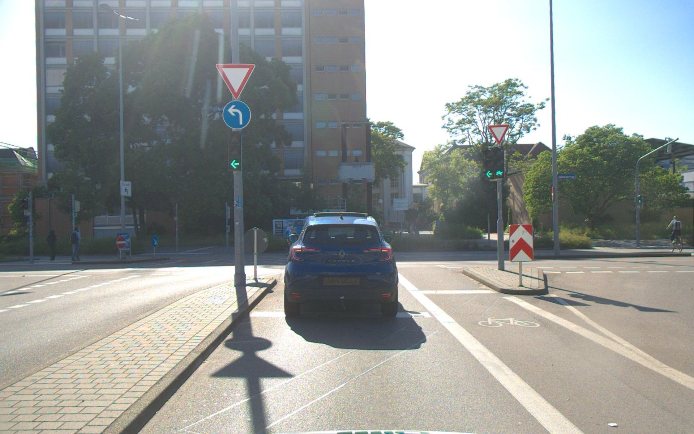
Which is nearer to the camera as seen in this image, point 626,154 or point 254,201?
point 626,154

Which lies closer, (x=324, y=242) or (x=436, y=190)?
(x=324, y=242)

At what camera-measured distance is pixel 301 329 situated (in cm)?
807

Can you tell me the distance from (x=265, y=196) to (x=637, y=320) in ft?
152

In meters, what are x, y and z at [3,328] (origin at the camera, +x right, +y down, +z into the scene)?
(-5.10, 1.61, 8.54)

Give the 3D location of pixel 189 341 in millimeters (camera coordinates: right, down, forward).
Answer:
(-1863, 1399, 6676)

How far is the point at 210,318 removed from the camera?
822cm

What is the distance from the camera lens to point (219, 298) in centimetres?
1006

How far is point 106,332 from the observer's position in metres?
7.88

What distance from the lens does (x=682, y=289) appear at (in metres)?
12.3

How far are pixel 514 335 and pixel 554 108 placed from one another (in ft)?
61.2

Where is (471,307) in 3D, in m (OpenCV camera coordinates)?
(2.06, 1.55, 10.10)

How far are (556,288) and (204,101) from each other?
173ft

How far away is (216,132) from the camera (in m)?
49.1

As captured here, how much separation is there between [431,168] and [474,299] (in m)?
66.5

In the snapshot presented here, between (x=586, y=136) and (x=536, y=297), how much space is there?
3577 cm

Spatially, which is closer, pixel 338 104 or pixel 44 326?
pixel 44 326

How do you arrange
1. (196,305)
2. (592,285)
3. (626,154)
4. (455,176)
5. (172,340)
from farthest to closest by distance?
(455,176) → (626,154) → (592,285) → (196,305) → (172,340)

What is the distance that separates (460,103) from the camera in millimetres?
66144

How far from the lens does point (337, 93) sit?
7855 cm

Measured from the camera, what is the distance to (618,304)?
10.3m

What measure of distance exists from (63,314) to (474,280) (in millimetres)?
8986

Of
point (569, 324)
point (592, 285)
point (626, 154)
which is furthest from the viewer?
point (626, 154)
